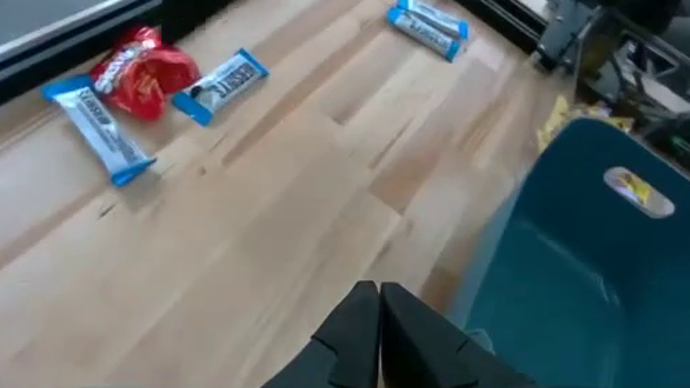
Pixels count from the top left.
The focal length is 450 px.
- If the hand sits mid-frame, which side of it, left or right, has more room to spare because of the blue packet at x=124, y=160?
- Right
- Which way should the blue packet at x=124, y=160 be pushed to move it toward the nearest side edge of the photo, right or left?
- Left
